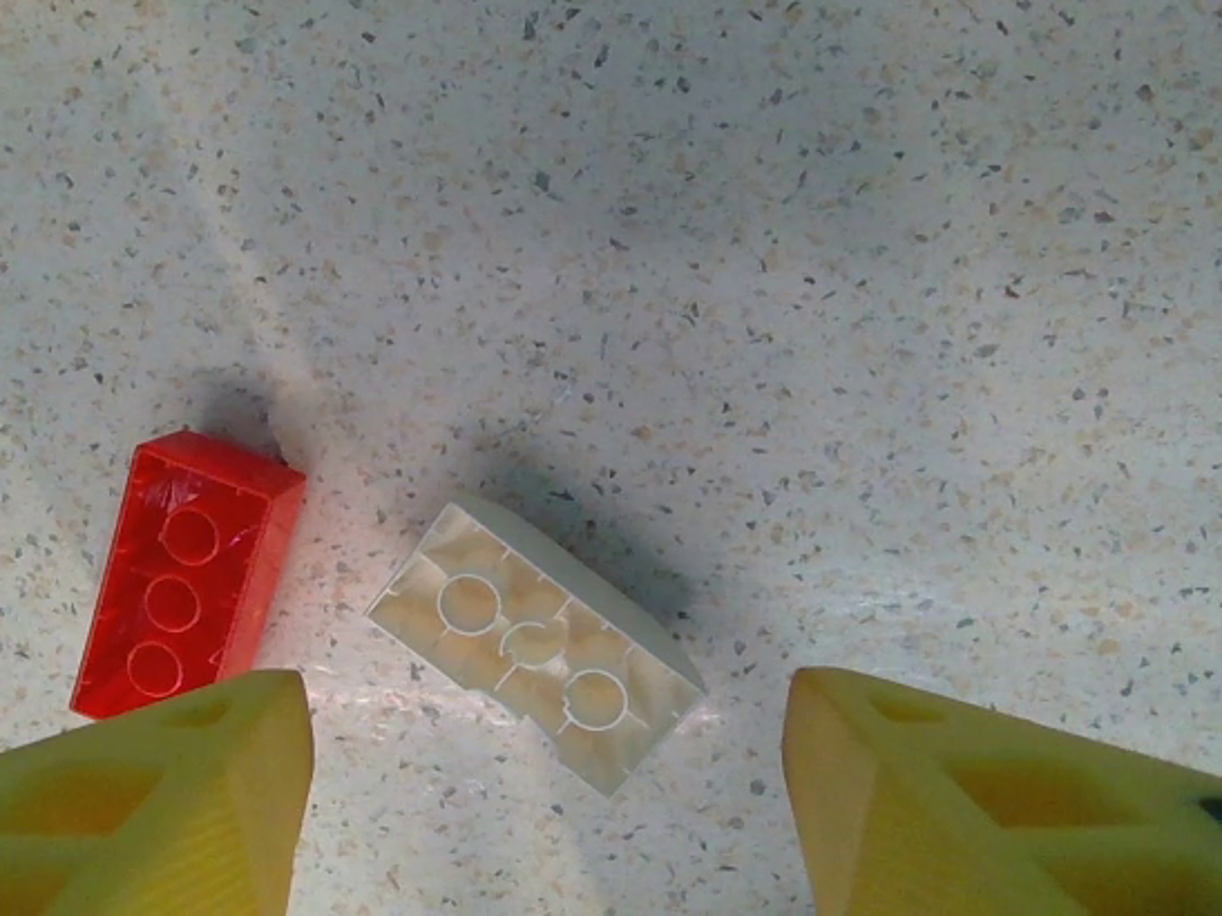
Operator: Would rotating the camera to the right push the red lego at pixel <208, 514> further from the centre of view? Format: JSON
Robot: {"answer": "yes"}
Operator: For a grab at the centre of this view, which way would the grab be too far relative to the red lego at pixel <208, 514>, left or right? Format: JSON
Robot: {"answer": "right"}
